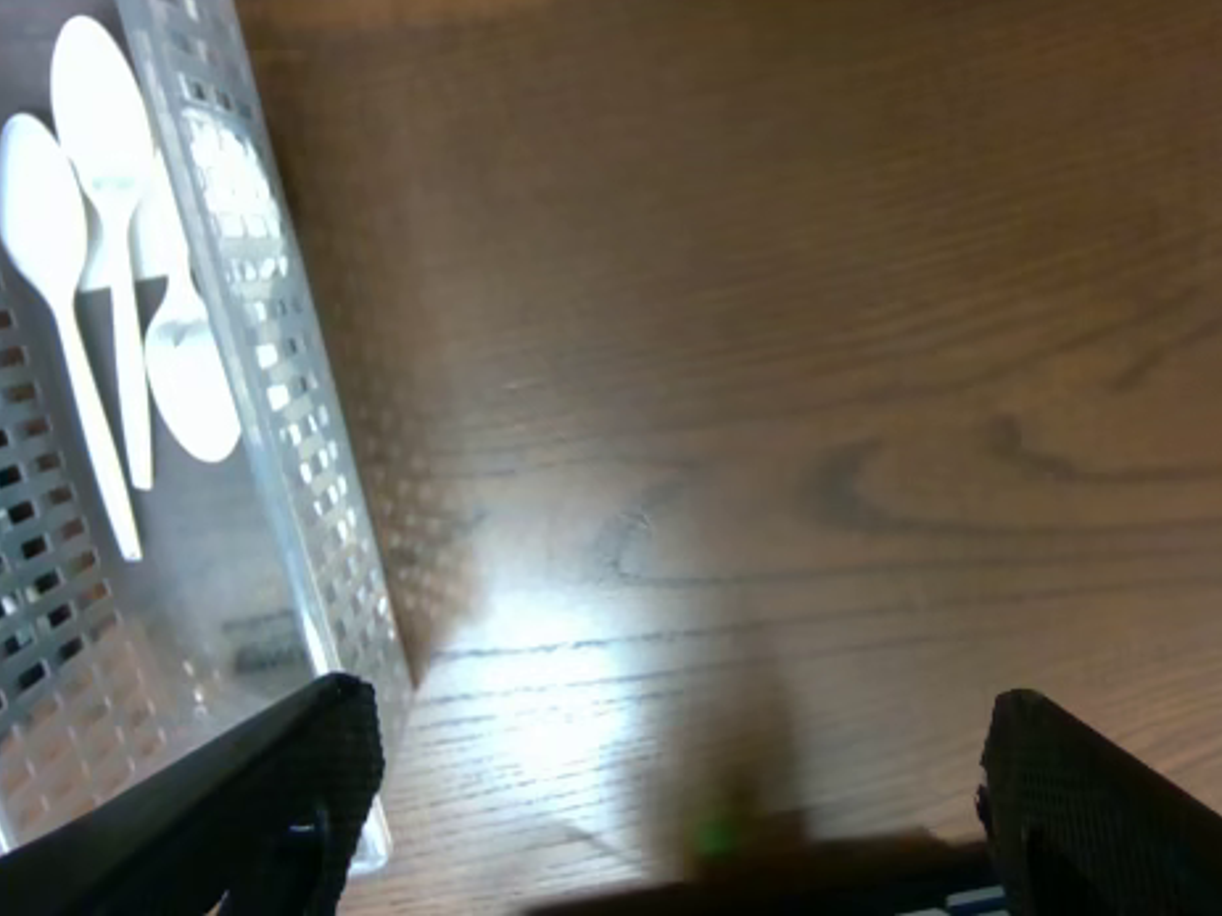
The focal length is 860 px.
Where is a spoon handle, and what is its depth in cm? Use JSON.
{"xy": [112, 265], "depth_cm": 31.4}
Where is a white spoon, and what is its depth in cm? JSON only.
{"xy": [40, 207], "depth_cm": 30.4}
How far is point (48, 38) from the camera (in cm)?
29.9
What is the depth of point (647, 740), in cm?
37.5
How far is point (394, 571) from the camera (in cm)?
35.3
